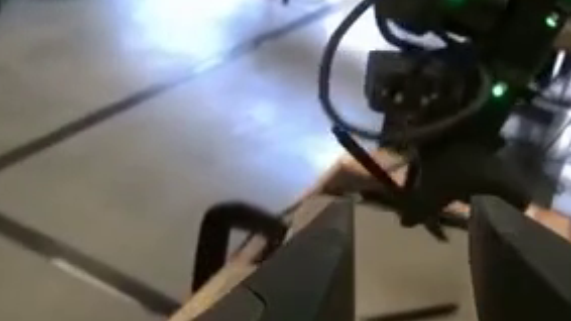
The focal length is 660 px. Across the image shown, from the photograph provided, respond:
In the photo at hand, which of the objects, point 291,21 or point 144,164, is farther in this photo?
point 291,21

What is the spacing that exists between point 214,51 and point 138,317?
1.850 metres

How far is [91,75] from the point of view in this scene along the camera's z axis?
2847 millimetres

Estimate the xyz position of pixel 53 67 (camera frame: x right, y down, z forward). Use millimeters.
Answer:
(-982, -401, 2870)

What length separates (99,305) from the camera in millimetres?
1730

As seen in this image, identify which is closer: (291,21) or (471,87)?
(471,87)

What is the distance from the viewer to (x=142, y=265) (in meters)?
1.877

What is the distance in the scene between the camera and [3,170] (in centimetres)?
217.3

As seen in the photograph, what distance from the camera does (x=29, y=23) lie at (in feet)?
10.630

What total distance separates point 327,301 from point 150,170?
2.272 m

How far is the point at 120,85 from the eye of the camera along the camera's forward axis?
9.234ft

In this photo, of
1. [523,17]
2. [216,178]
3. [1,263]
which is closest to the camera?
[523,17]

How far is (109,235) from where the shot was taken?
6.461 ft

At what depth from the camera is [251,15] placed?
12.660ft

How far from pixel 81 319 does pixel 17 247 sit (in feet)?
1.106

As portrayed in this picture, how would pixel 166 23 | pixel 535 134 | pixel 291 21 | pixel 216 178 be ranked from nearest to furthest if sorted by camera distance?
pixel 216 178, pixel 535 134, pixel 166 23, pixel 291 21

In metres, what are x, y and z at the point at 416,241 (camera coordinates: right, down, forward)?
(0.130, 0.079, 0.642)

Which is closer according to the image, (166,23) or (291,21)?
(166,23)

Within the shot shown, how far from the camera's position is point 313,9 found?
4.156 metres

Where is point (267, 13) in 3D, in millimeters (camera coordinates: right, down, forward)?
(-104, -896, 3946)

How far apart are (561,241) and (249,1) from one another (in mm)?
4135

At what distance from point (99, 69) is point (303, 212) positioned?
246.5 cm

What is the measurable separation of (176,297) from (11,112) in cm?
114.2
